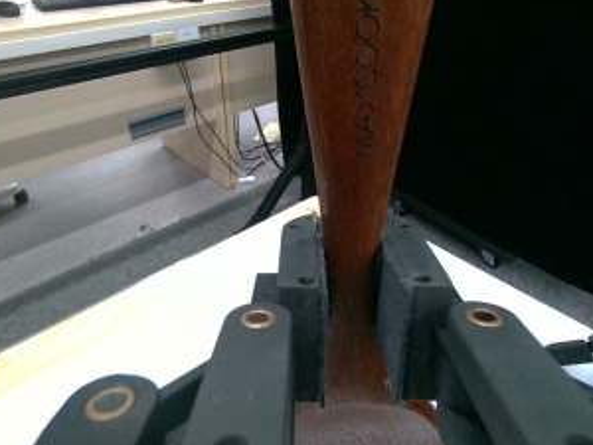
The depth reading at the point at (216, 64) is 1.5 m.
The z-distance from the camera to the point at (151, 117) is 1.5 m.
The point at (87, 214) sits 1.7 m from the camera.
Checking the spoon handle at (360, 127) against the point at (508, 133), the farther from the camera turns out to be the point at (508, 133).
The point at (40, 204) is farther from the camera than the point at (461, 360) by 1.7 m.
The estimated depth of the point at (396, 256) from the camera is 0.1 m.
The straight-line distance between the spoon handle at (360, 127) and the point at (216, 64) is 1.6 m.
